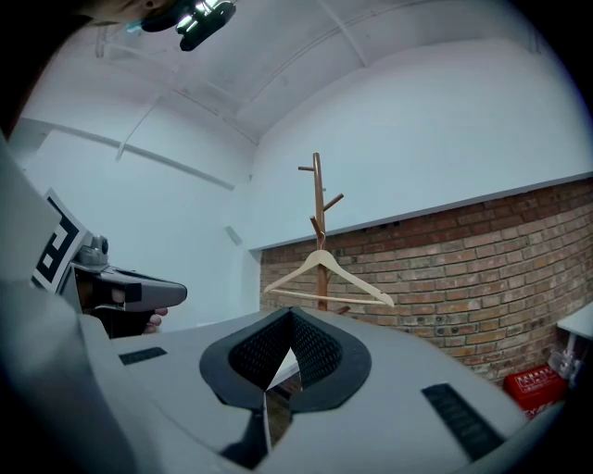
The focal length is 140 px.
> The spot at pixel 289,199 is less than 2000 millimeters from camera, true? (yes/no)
yes
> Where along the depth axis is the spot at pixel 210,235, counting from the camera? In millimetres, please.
1147
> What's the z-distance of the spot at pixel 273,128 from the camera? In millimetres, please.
1608
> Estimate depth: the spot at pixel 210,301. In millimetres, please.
1011
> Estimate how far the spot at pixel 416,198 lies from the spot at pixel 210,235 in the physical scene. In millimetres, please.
1468
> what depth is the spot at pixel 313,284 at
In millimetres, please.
945
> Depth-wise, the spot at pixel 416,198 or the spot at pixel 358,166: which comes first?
spot at pixel 416,198
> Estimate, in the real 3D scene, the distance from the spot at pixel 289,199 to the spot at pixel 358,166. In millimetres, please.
547
